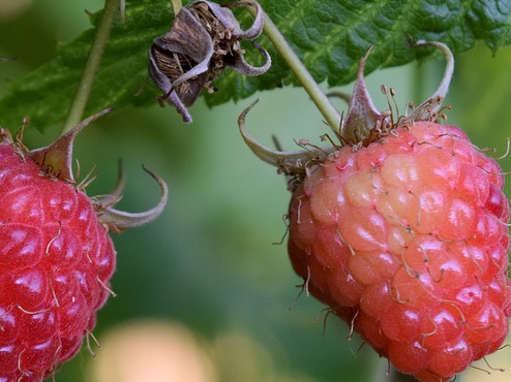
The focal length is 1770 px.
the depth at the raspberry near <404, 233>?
About 13.0 cm

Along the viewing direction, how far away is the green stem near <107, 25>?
About 12.7 cm

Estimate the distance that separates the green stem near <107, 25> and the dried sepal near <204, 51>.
About 0.8 cm

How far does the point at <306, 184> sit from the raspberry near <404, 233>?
About 0.8 cm

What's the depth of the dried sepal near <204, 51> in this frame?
About 12.4 cm

